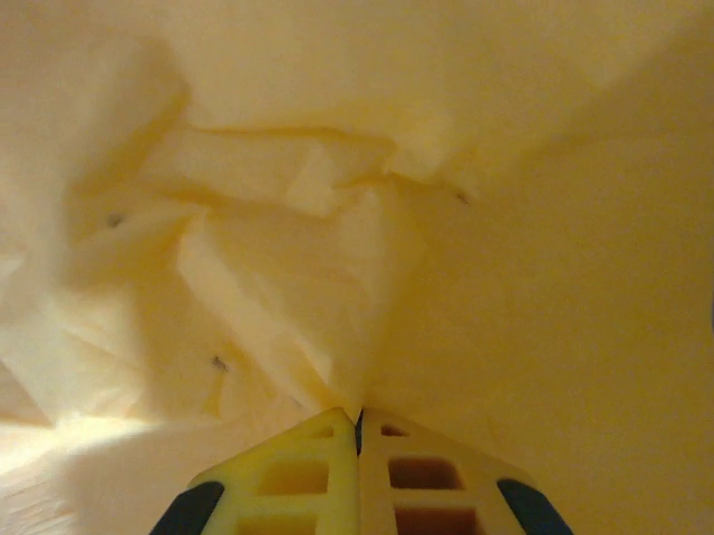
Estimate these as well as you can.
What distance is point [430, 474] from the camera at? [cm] That's 7.2 centimeters.
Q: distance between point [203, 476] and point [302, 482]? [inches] That's roughly 0.6 inches.
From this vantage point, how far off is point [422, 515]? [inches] I'd estimate 2.3 inches.
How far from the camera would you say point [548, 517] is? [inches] 2.1 inches.
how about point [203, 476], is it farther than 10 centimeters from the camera Nope.
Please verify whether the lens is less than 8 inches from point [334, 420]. Yep.
